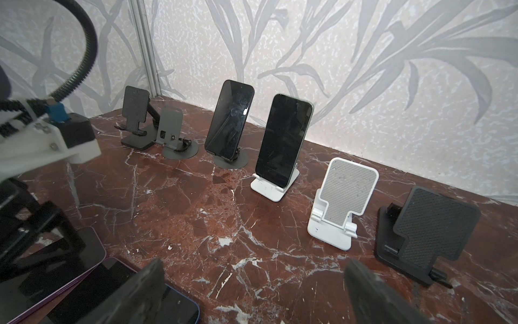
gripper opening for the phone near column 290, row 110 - 0.068 metres
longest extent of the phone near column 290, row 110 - 0.143 metres
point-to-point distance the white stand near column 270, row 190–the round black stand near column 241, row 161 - 0.113 metres
